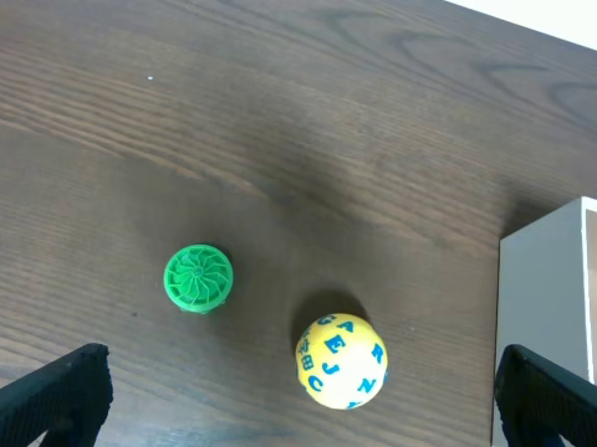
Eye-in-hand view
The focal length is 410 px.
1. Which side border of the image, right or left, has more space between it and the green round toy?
right
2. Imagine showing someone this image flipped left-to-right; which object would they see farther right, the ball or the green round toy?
the green round toy
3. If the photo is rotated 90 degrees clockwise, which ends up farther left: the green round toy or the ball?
the ball
